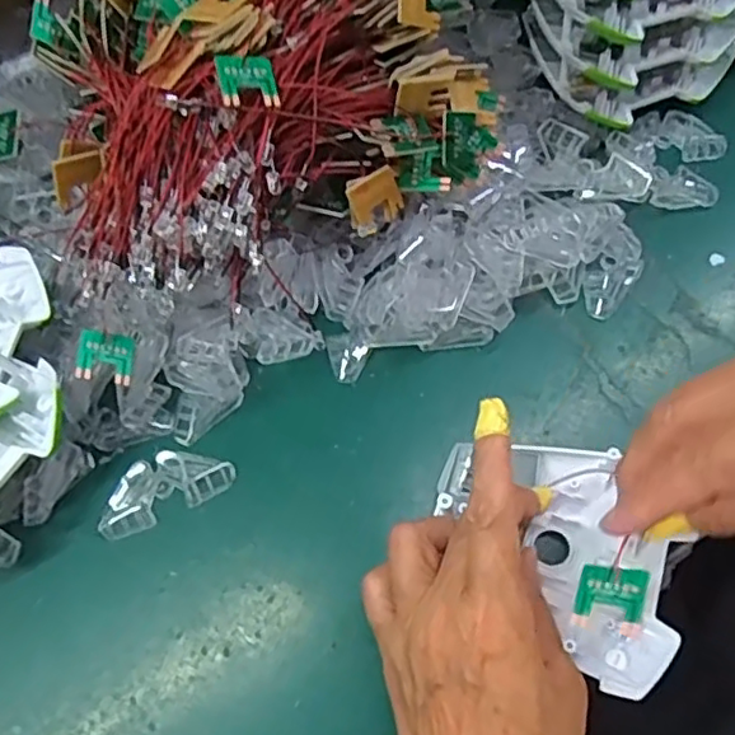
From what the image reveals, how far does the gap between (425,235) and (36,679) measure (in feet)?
0.895

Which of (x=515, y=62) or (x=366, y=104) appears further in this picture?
(x=515, y=62)

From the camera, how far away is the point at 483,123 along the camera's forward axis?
350 mm

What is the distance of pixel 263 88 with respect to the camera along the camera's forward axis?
0.310 m

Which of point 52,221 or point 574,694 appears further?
point 52,221

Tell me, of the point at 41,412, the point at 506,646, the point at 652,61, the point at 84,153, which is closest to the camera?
the point at 506,646

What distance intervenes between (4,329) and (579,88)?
0.327 meters

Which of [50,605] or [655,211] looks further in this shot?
[655,211]

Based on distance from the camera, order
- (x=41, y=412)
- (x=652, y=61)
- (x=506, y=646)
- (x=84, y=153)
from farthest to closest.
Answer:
(x=652, y=61) > (x=84, y=153) > (x=41, y=412) > (x=506, y=646)

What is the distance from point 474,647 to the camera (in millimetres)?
252

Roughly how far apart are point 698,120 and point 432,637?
327 mm

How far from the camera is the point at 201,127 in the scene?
322 millimetres

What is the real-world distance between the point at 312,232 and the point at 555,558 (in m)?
0.197

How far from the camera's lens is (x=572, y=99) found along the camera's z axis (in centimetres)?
40.7

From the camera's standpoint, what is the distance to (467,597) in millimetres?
262

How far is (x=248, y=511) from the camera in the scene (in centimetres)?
34.3

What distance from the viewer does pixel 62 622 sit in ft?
1.070

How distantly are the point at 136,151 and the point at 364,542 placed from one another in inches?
8.21

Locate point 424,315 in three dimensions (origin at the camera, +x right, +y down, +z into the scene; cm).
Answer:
(2.8, -2.5, 35.7)

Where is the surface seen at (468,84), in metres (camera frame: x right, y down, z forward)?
(0.049, -0.138, 0.351)

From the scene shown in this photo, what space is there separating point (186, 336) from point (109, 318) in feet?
0.124

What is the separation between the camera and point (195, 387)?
349 millimetres

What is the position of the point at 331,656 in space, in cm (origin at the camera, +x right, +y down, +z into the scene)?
(-1.6, 12.6, 31.6)
